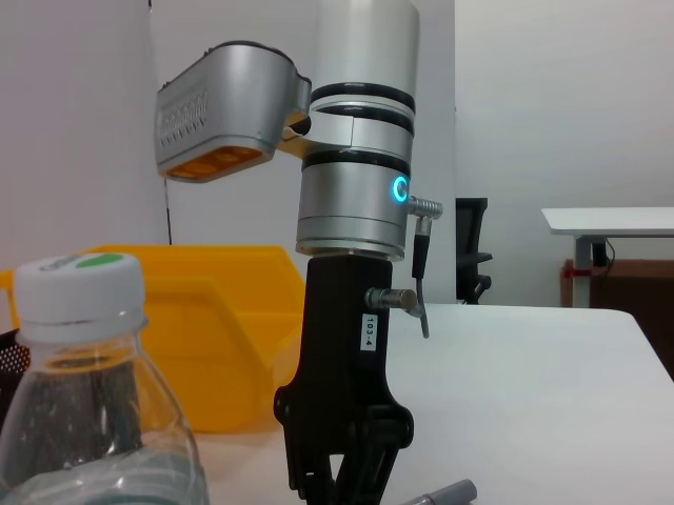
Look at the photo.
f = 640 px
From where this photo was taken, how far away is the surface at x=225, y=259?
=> Depth: 55.8 centimeters.
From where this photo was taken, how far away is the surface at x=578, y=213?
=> Depth: 222.6 centimeters.
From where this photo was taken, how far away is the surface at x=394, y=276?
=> Depth: 84.7 centimeters.
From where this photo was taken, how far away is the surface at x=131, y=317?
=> Depth: 16.5 centimeters.
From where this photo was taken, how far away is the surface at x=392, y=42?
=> Depth: 29.6 centimeters.
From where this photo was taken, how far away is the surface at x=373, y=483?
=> Depth: 28.9 centimeters.
